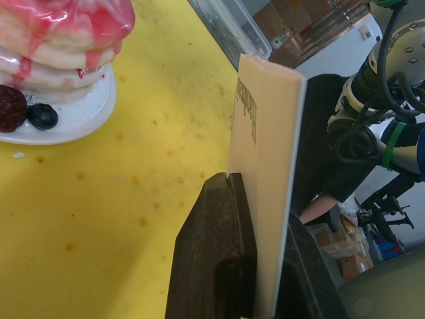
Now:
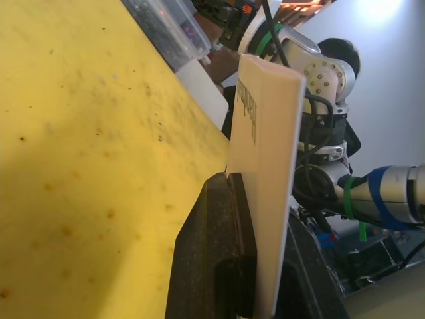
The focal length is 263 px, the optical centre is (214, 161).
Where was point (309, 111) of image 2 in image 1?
[362, 109]
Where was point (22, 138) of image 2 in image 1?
[154, 122]
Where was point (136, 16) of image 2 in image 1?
[210, 29]
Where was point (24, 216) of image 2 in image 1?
[161, 166]
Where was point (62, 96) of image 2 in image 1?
[171, 96]
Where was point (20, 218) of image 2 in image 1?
[159, 167]
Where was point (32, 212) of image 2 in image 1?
[164, 165]
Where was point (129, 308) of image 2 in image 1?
hidden
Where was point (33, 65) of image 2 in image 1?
[155, 75]
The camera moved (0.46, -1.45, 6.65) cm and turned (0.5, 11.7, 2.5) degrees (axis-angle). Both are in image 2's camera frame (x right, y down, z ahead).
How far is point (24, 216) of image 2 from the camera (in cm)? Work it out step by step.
In image 1: (161, 166)
Lens distortion: small
Corrected for the turn = (161, 166) rotated by (-0.5, -11.7, -2.5) degrees = (102, 172)
Disparity in x = 102 - 24 = 78 px
Pixels from centre = 102 - 214 = -112 px
Depth = (focal length × move right - pixels from centre × move ahead) / disparity = (263 × 0.46 - (-112) × 6.65) / 78 = (120.98 - (-744.8)) / 78 = 865.78 / 78 = 11.1 cm
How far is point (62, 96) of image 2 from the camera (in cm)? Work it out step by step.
In image 1: (171, 96)
Lens distortion: small
Corrected for the turn = (171, 96) rotated by (-0.5, -11.7, -2.5) degrees = (110, 98)
Disparity in x = 110 - 62 = 48 px
Pixels from centre = 110 - 214 = -104 px
Depth = (focal length × move right - pixels from centre × move ahead) / disparity = (263 × 0.46 - (-104) × 6.65) / 48 = (120.98 - (-691.6)) / 48 = 812.58 / 48 = 16.9 cm
